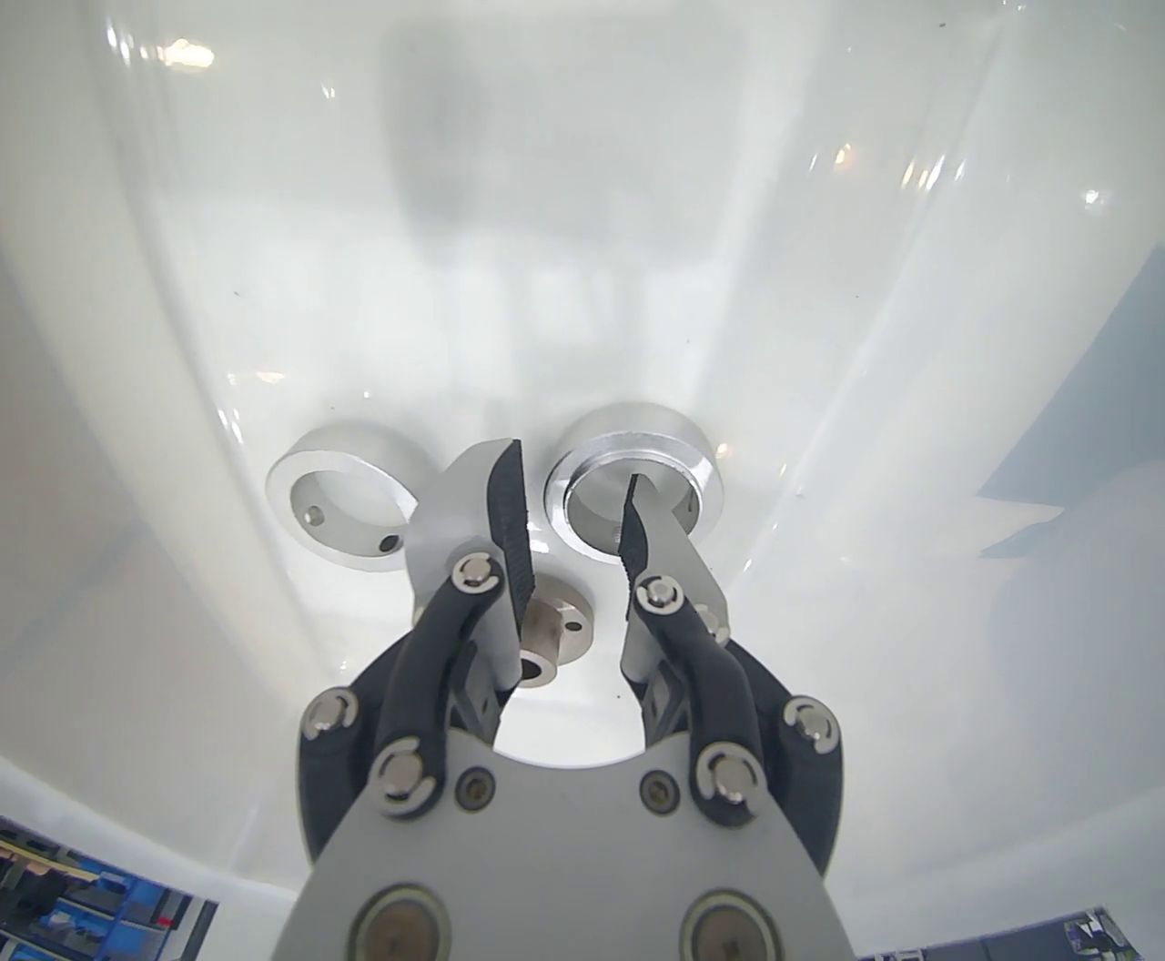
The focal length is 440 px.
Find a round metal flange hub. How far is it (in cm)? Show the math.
Pixel: (616, 441)
Edges: (544, 502), (714, 457)
Size in the image = √((714 − 544)² + (502 − 457)²) = 176 px
Physical size ≈ 4.9 cm
Distance from the camera = focal length × physical size ÷ size in the image = 440 × 4.9 ÷ 176 = 12.2 cm
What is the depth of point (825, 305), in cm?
9.9
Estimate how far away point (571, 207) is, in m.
0.090
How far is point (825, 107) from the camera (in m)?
0.076
